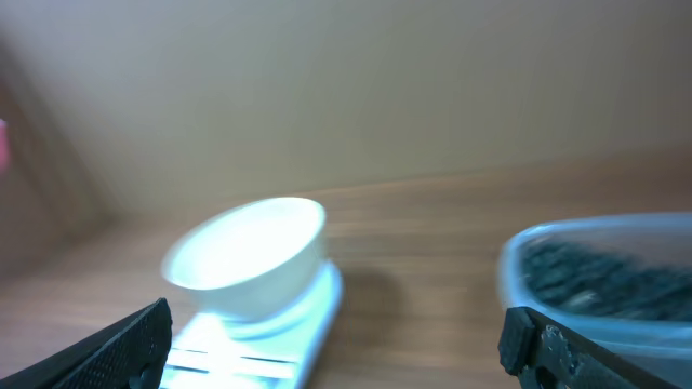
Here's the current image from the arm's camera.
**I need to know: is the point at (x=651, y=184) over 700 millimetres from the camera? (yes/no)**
no

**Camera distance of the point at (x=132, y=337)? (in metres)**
0.078 metres

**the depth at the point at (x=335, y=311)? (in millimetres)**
382 millimetres

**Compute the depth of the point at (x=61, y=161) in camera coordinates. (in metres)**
0.895 metres

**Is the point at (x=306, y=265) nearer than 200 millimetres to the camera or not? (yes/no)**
no

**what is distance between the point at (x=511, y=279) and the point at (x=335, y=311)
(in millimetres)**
195 millimetres

